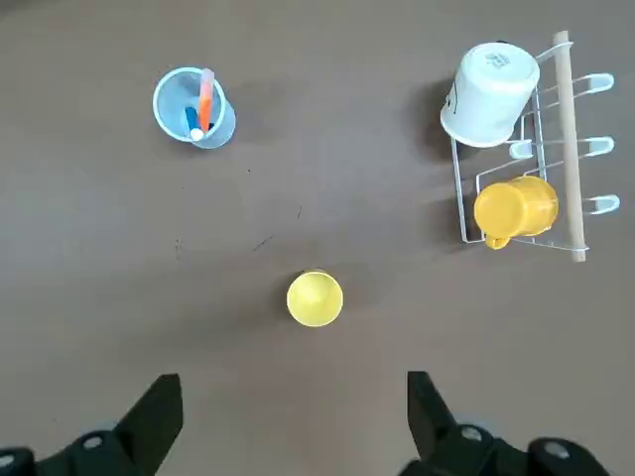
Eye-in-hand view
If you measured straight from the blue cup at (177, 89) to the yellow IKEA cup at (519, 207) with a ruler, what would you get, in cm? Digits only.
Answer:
44.3
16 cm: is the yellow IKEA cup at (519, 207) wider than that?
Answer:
no
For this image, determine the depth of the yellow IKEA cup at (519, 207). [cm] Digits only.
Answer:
42.7
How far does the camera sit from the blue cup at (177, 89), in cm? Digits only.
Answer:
49.6
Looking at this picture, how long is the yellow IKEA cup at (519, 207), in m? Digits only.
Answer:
0.098
